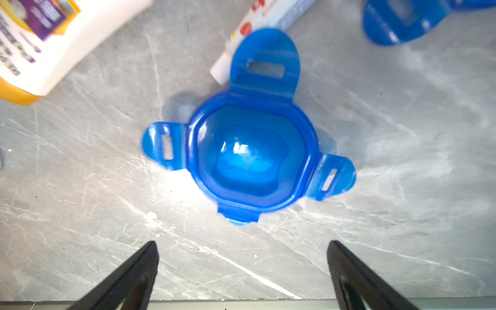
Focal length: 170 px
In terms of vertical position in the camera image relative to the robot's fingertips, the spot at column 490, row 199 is further up.
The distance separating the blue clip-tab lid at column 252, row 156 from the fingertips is 2.0 inches.
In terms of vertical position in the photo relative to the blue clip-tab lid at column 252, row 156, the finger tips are further down.
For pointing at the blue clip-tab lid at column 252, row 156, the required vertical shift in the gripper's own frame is up.
